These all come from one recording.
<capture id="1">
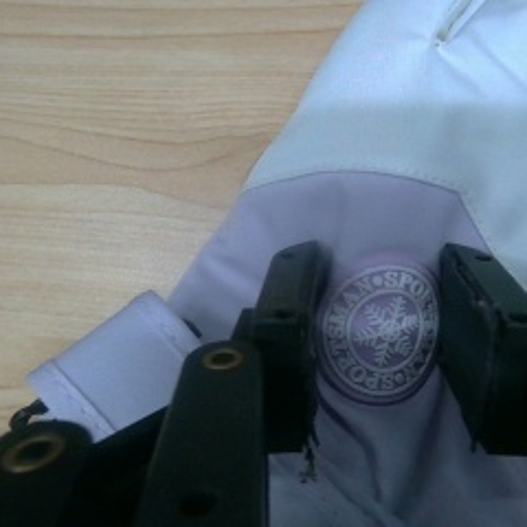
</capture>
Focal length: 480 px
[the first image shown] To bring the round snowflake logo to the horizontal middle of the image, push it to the left.
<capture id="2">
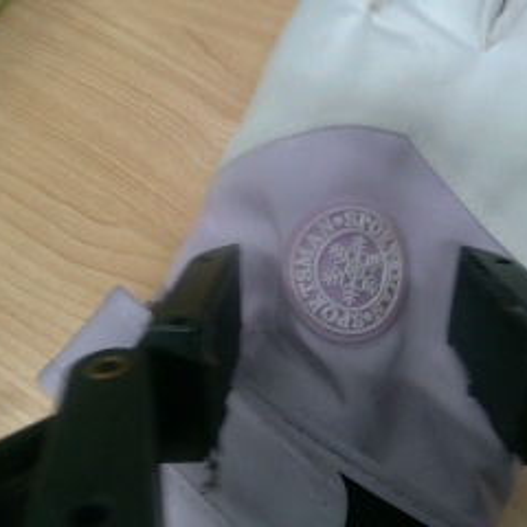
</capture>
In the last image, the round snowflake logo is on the right.
